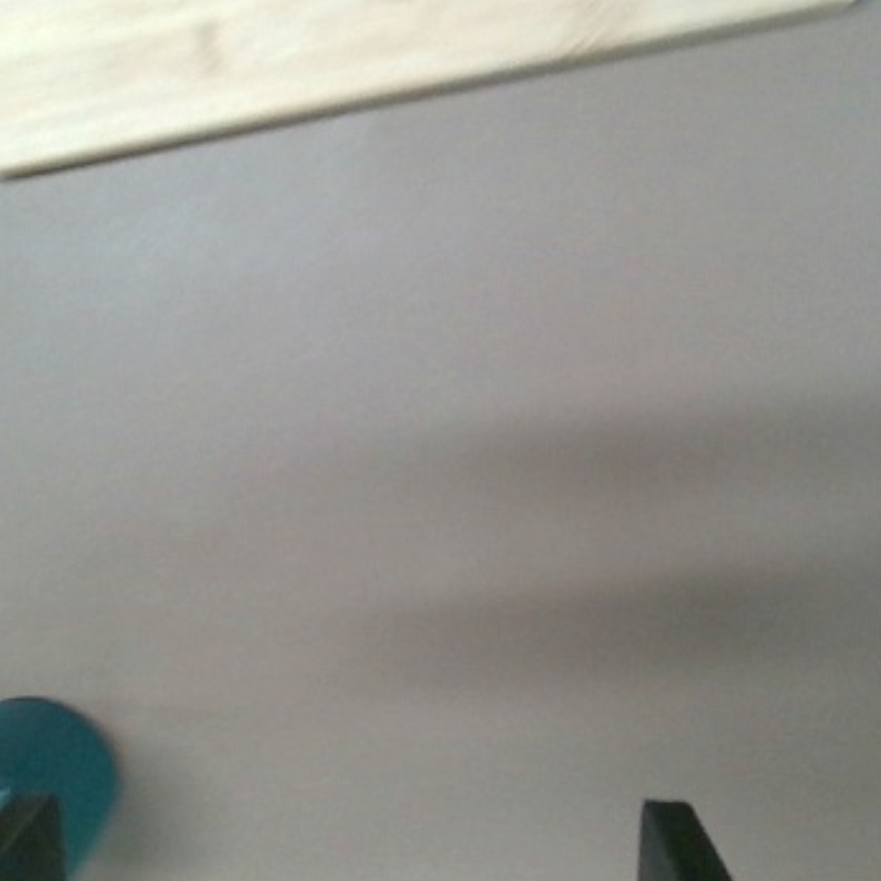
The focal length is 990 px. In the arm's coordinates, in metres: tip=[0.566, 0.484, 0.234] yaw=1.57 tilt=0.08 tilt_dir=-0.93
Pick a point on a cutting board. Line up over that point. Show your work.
Cutting board: at (130, 1)
Where the gripper would land: (432, 516)
Error right in the image ≈ -0.106 m
Error up in the image ≈ 0.194 m
Image right, in the arm's axes = (cos(yaw), sin(yaw)) = (cos(1.57), sin(1.57)) = (0.001, 1.000)
Image up, in the arm's axes = (-sin(yaw), cos(yaw)) = (-1.000, 0.001)
Move = error right × image right + error up × image up = -0.106 × (0.001, 1.000) + 0.194 × (-1.000, 0.001) = (-0.194, -0.106) m
New position = tip + move = (0.566, 0.484) + (-0.194, -0.106) = (0.372, 0.378) m
Distance to move = √((-0.194)² + (-0.106)²) = 0.221 m
Lined up before moving (within 0.02 m)? 0.221 ≥ 0.02, so no
